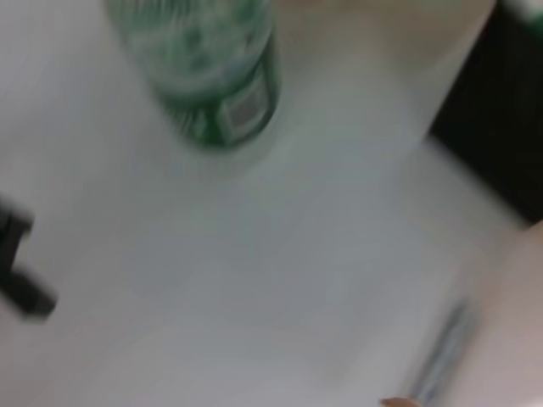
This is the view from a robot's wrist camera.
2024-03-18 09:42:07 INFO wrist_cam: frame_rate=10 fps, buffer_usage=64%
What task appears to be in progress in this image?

Unclear; possibly handling tabletop objects

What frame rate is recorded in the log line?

10 fps

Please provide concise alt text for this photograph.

A blurry view of a pale surface with several partly visible objects around its edges.

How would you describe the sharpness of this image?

The image is noticeably blurred, leaving fine details indistinct.

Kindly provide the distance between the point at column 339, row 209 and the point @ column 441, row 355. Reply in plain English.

About 9.2 cm.

